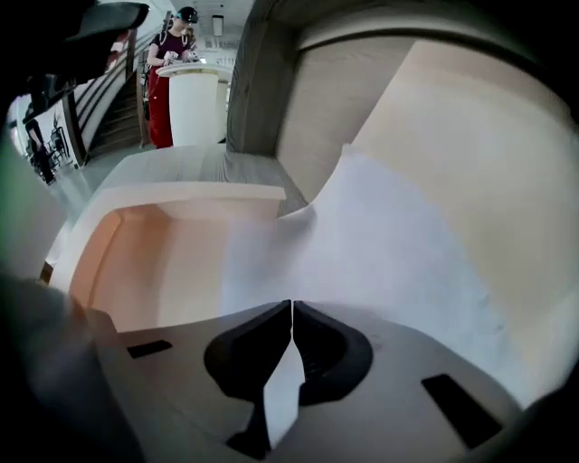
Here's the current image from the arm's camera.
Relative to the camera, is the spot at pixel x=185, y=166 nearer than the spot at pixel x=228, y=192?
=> No
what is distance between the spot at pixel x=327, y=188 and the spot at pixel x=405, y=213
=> Roughly 9.3 centimeters
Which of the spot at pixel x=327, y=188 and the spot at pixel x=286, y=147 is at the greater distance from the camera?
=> The spot at pixel x=286, y=147
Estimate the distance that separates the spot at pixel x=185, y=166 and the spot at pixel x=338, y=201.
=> Roughly 29.6 centimeters
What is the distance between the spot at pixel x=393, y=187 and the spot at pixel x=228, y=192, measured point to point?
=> Roughly 14.8 centimeters
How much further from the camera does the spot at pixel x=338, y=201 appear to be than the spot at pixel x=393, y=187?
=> Roughly 5.0 centimeters
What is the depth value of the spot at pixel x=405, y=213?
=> Roughly 9.0 centimeters
